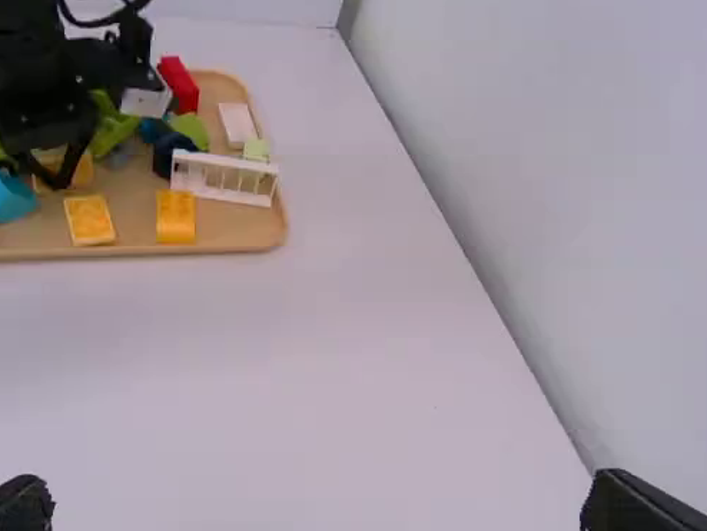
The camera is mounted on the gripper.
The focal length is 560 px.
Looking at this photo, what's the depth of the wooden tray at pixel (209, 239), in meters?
0.494 m.

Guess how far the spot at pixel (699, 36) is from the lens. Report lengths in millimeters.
402 mm.

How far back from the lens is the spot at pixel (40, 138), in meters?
0.377 m.

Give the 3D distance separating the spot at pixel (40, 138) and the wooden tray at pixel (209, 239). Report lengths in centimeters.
16.0 cm.

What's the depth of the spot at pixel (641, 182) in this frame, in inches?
17.5 in.

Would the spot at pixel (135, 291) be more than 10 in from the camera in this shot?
Yes.

